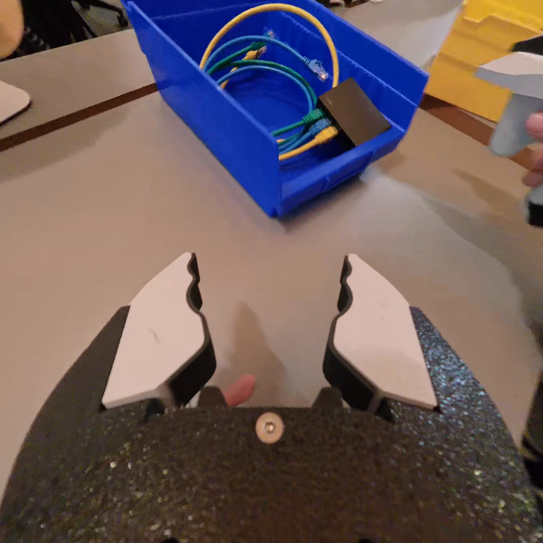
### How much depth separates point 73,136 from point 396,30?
Approx. 21.5 centimetres.

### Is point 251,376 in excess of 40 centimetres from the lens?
No.

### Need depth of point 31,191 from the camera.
Approx. 24.6 centimetres.

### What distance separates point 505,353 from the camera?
Approx. 22.8 centimetres.

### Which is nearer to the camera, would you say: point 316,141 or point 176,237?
Point 176,237.

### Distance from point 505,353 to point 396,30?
Approx. 67.1 centimetres.

